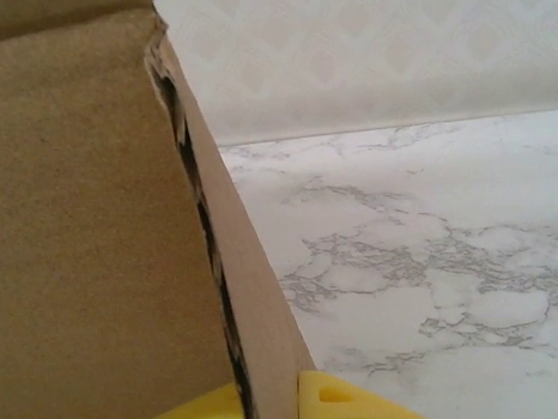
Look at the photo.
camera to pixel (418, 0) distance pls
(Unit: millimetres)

350 mm

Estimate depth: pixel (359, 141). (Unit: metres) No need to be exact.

0.39 m

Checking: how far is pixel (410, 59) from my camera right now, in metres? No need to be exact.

0.38 m

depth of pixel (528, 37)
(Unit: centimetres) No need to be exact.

35 cm

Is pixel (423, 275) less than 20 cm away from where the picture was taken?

No

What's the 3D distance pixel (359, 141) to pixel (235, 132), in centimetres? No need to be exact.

13 cm

